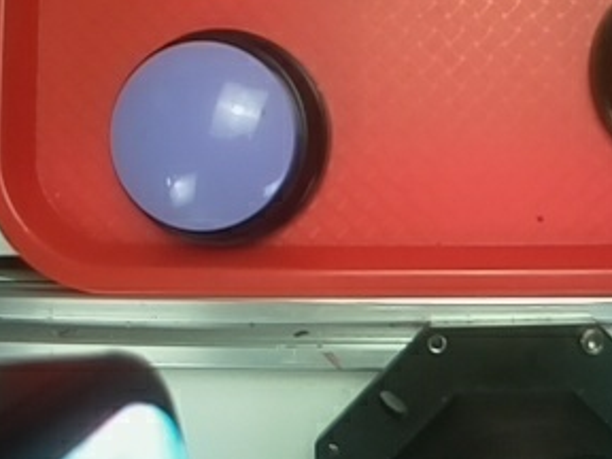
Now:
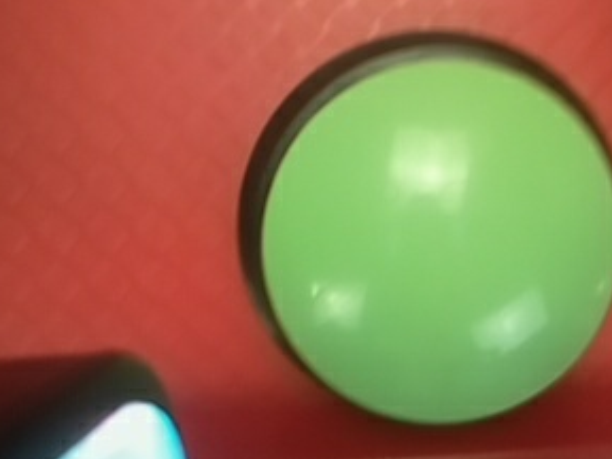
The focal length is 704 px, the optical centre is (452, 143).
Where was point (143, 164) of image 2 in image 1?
[554, 105]
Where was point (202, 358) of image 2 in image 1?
[586, 214]
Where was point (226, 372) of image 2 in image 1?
[599, 223]
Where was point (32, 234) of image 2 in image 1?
[493, 143]
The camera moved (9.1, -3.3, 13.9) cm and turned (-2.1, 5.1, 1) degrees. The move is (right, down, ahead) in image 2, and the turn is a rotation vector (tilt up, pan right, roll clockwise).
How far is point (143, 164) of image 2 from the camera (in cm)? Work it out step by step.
Same point in image 1: (554, 105)
Lens distortion: small
Without the rotation = (554, 105) rotated by (2.1, -5.1, -1) degrees = (490, 78)
Parallax in x = 490 − 143 = 347 px
Pixels from centre = 490 − 452 = 38 px
Depth = (focal length × move right − pixels from centre × move ahead) / parallax = (704 × 9.1 − 38 × 13.9) / 347 = (6406.4 − 528.2) / 347 = 5878.2 / 347 = 16.9 cm
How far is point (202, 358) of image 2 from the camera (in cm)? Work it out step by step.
Same point in image 1: (586, 214)
Lens distortion: small
Without the rotation = (586, 214) rotated by (2.1, -5.1, -1) degrees = (523, 185)
Parallax in x = 523 − 202 = 321 px
Pixels from centre = 523 − 452 = 71 px
Depth = (focal length × move right − pixels from centre × move ahead) / parallax = (704 × 9.1 − 71 × 13.9) / 321 = (6406.4 − 986.9) / 321 = 5419.5 / 321 = 16.9 cm
